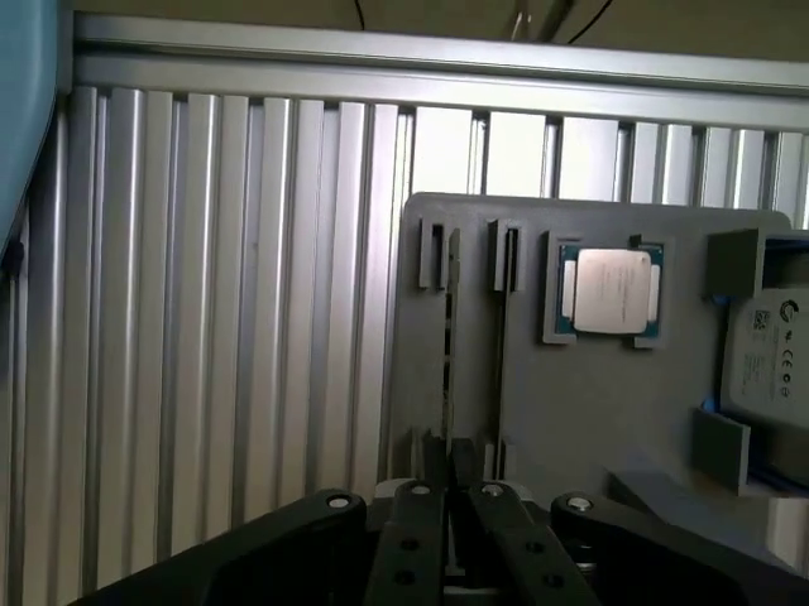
[request] please estimate depth for the square silver processor at (613, 277)
[a] 4.4 inches [b] 9.7 inches
[reply] [b] 9.7 inches
[request] teleop here, will the square silver processor at (613, 277) fit between the pads at 2 inches open?
[a] No [b] Yes
[reply] [b] Yes
